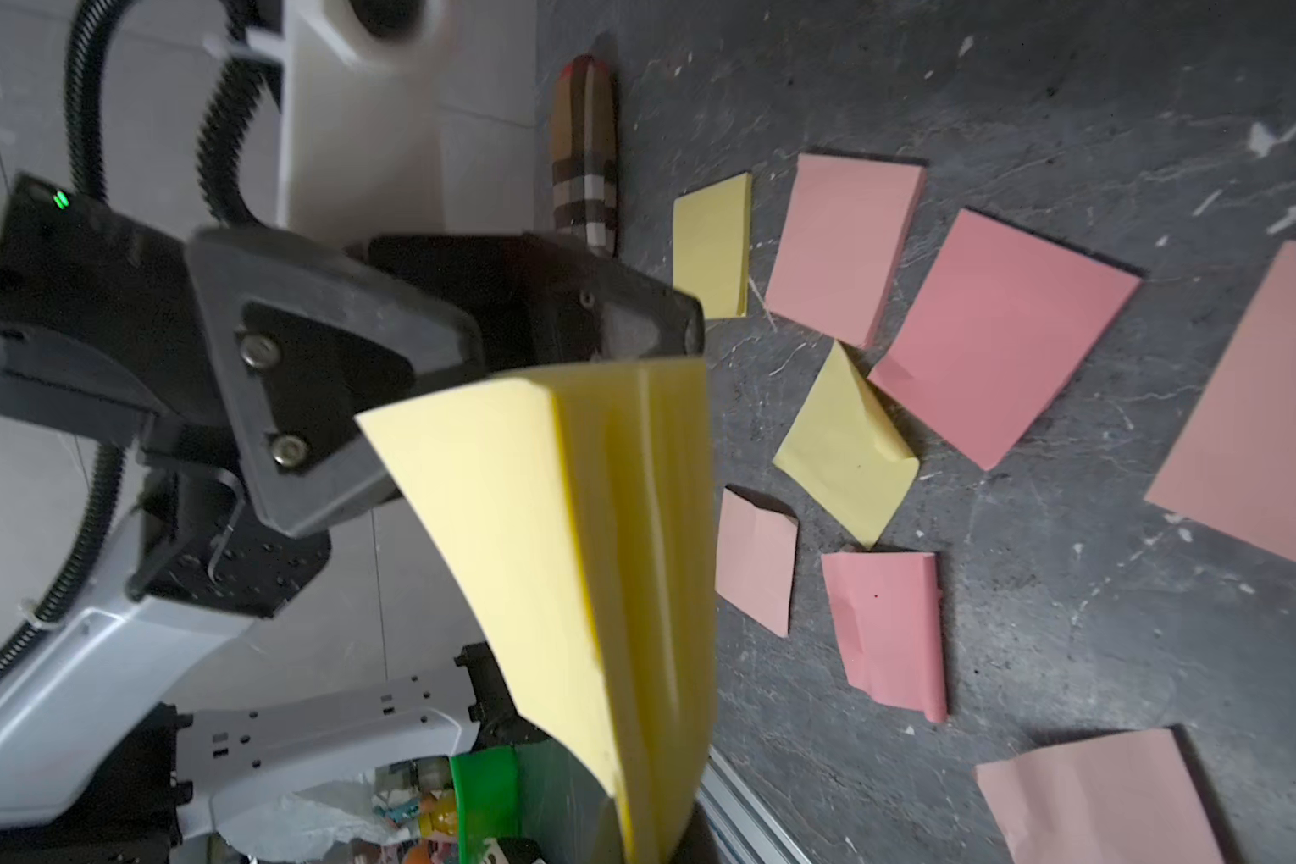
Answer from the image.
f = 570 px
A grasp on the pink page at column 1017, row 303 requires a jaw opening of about 2.9 in.
